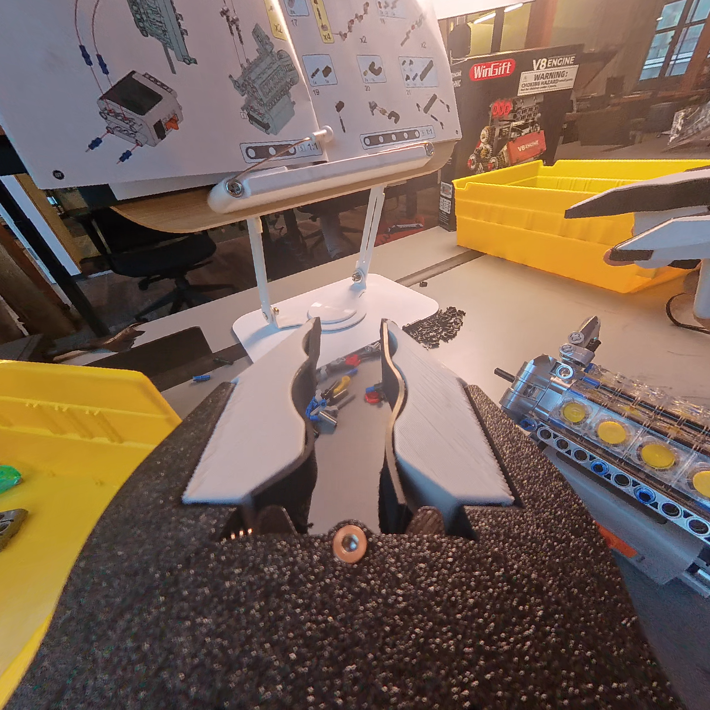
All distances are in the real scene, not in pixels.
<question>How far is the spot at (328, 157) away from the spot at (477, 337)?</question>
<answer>216 millimeters</answer>
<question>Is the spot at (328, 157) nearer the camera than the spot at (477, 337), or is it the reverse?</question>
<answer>the spot at (328, 157)</answer>
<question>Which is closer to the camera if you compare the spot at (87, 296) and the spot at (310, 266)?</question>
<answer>the spot at (310, 266)</answer>
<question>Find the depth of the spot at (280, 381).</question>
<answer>96 millimeters</answer>
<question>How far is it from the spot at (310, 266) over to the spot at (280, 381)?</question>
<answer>1784 millimeters</answer>
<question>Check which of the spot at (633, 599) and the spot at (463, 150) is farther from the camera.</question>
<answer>the spot at (463, 150)</answer>
